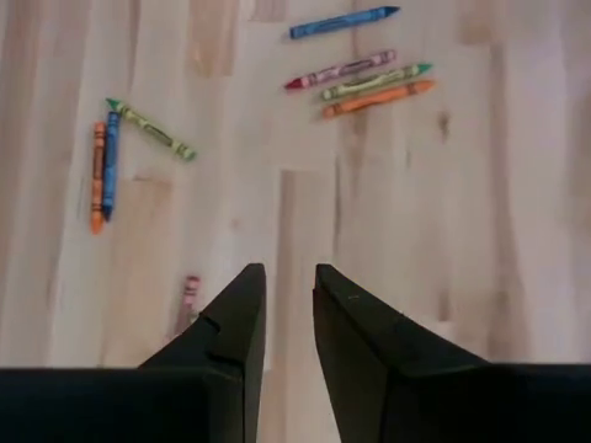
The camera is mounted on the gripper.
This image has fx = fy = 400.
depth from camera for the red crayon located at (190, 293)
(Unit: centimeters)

Approx. 30.4 centimeters

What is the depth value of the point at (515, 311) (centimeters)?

Approx. 31.1 centimeters

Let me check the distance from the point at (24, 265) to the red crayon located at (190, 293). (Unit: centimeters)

Approx. 14.3 centimeters

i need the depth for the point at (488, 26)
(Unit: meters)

Approx. 0.338 meters

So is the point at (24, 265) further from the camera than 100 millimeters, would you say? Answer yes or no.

Yes

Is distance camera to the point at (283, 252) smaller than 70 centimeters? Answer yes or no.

Yes

